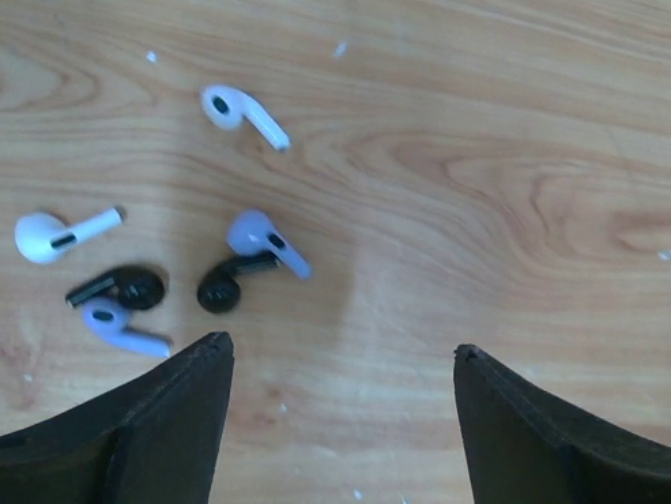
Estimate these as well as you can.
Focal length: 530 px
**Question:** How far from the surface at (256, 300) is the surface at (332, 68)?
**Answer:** 8.8 centimetres

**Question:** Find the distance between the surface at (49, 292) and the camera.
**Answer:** 18.4 centimetres

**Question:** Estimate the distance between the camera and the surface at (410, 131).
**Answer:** 20.2 centimetres

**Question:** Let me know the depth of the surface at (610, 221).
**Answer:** 22.2 centimetres

